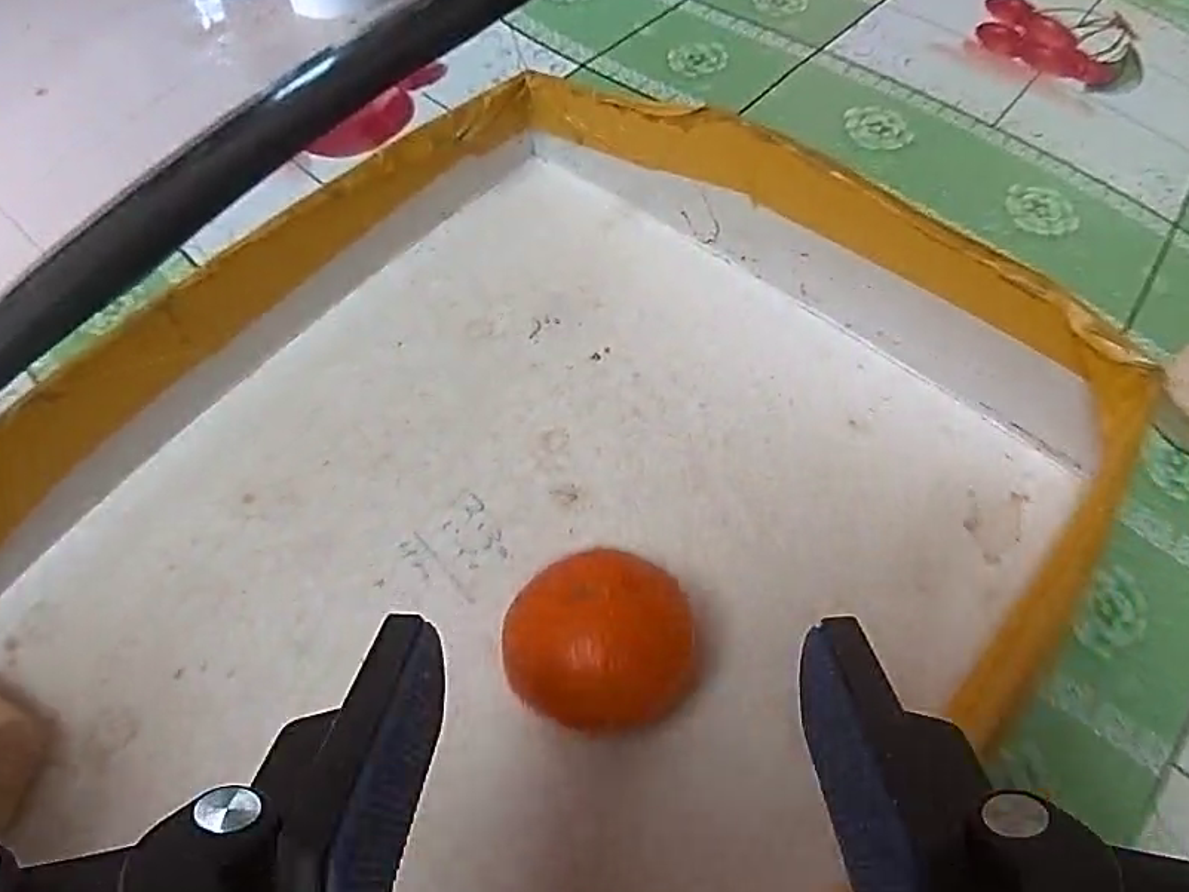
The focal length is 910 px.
width of the tangerine at column 598, row 633 in scene: 0.03 m.
